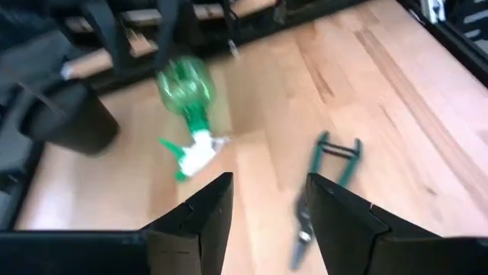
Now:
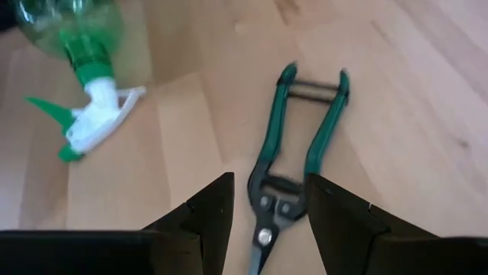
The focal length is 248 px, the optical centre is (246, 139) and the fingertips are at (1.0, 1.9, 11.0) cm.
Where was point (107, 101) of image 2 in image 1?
[205, 144]
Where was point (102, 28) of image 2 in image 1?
[205, 99]
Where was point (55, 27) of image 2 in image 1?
[180, 99]
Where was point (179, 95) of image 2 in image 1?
[251, 144]
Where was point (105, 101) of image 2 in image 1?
[204, 144]
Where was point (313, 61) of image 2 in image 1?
[340, 130]
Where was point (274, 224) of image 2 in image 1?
[309, 228]
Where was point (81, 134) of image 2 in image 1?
[188, 163]
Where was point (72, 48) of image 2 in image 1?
[189, 112]
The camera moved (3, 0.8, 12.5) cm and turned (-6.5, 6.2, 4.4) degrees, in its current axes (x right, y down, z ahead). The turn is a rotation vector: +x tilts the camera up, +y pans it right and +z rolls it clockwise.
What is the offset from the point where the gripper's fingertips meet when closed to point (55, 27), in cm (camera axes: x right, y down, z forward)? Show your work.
Match in image 1: (180, 99)
Lens distortion: small
Without the rotation = (180, 99) rotated by (6.5, -6.2, -4.4) degrees = (144, 74)
Parallax in x = 144 − 55 = 89 px
Pixels from centre = 144 − 246 = -102 px
Depth = (focal length × move right − pixels from centre × move ahead) / parallax = (248 × 3 − (-102) × 12.5) / 89 = (744 − (-1275)) / 89 = 2019 / 89 = 22.7 cm
Right of the camera ≈ -17.8 cm
Down from the camera ≈ -10.4 cm
From the fingertips = (right, down, depth) − fingertips = (-17.8, -10.4, 22.7) − (1.0, 1.9, 11.0) = (-18.8, -12.3, 11.7) cm
Is that point where the fingertips would close? no
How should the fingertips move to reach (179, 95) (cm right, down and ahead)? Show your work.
Match in image 1: (251, 144)
Lens distortion: small
Without the rotation = (251, 144) rotated by (6.5, -6.2, -4.4) degrees = (223, 116)
Parallax in x = 223 − 179 = 44 px
Pixels from centre = 223 − 246 = -23 px
Depth = (focal length × move right − pixels from centre × move ahead) / parallax = (248 × 3 − (-23) × 12.5) / 44 = (744 − (-287.5)) / 44 = 1031.5 / 44 = 23.4 cm
Right of the camera = (x − centre x) × depth / focal length = (179 − 246) × 23.4 / 248 = -6.3 cm
Down from the camera = (y − centre y) × depth / focal length = (95 − 139) × 23.4 / 248 = -4.2 cm
From the fingertips = (right, down, depth) − fingertips = (-6.3, -4.2, 23.4) − (1.0, 1.9, 11.0) = (-7.3, -6.1, 12.4) cm
Is that point where the fingertips would close? no
